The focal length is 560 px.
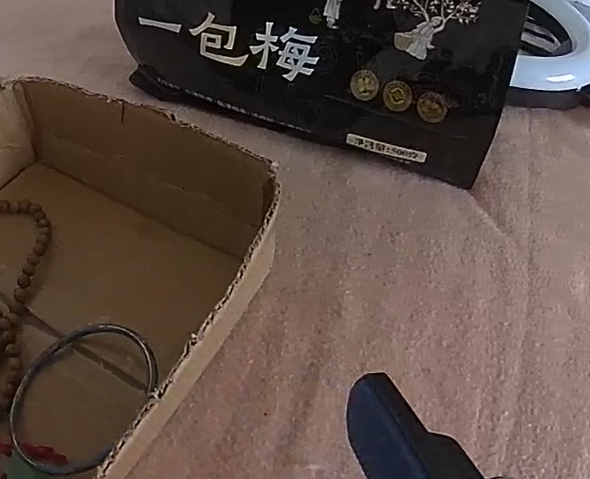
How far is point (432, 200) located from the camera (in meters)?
0.312

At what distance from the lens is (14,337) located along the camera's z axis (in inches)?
8.98

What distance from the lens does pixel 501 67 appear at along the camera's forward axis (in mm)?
267

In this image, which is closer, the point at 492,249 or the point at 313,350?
the point at 313,350

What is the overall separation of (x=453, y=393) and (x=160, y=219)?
0.166 m

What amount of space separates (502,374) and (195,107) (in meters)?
0.241

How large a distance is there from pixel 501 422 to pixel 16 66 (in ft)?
1.284

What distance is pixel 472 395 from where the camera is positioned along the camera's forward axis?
24.0 centimetres

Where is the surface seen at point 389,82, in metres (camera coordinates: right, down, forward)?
(0.054, -0.083, 0.292)

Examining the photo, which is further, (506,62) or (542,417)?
(506,62)

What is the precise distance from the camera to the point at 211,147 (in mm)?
237

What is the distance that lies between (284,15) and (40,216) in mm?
172

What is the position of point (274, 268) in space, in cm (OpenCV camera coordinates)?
(-1.0, 1.4, 27.5)

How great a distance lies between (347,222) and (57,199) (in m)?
0.156

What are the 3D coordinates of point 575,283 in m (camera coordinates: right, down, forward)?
(0.159, 0.025, 0.284)

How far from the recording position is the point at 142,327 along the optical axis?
0.241m

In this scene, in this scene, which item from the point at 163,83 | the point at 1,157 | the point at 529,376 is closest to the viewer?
the point at 529,376

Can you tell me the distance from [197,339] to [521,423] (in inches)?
6.19

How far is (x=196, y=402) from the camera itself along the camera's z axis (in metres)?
0.227

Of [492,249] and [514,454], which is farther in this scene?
[492,249]

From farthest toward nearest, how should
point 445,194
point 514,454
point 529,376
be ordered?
point 445,194, point 529,376, point 514,454

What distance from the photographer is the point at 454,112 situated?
11.26 inches

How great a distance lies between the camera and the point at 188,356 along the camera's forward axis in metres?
0.173
